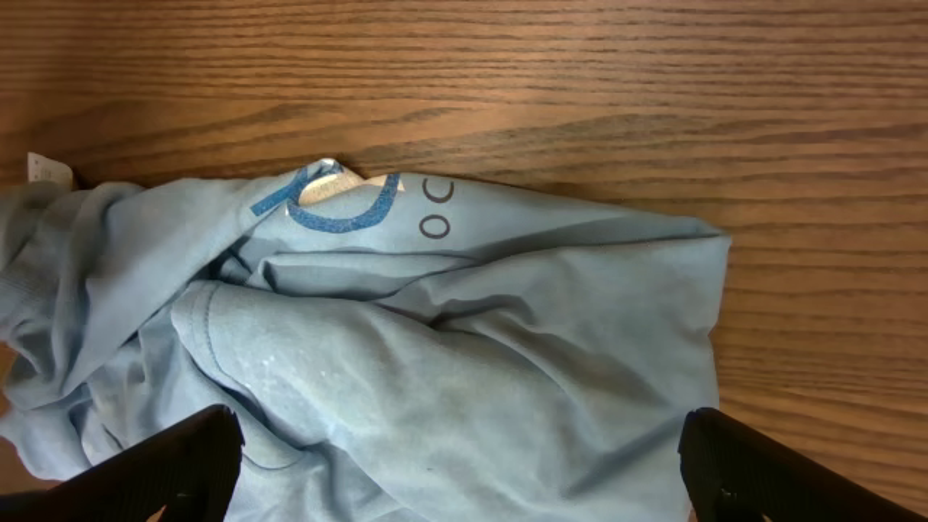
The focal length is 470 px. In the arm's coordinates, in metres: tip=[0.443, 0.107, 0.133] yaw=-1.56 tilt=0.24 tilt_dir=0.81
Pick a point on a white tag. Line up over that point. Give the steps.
White tag: pixel (47, 168)
Where the gripper would land: (508, 268)
Gap right in the image ≈ -0.265 m
Gap up in the image ≈ 0.037 m
Image right, in the arm's axes = (cos(yaw), sin(yaw)) = (cos(-1.56), sin(-1.56)) = (0.011, -1.000)
Image up, in the arm's axes = (-sin(yaw), cos(yaw)) = (1.000, 0.011)
Move = gap right × image right + gap up × image up = -0.265 × (0.011, -1.000) + 0.037 × (1.000, 0.011) = (0.034, 0.265) m
Target = tip + move = (0.443, 0.107) + (0.034, 0.265) = (0.477, 0.372) m
Length of the move = √(0.034² + 0.265²) = 0.267 m
Lined up before moving (within 0.02 m)? 0.267 ≥ 0.02, so no
